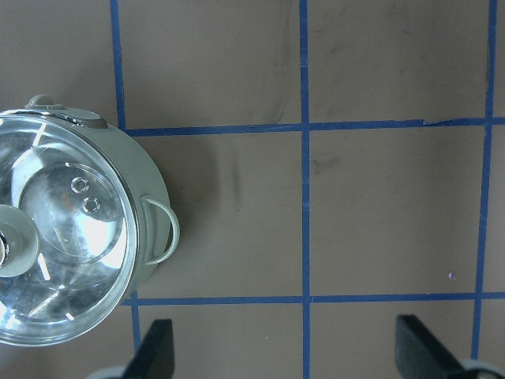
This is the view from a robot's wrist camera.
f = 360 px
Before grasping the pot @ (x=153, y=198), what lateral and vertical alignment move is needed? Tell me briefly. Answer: 119 mm left and 28 mm up, roughly.
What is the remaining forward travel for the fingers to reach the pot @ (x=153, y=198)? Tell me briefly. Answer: 229 mm more.
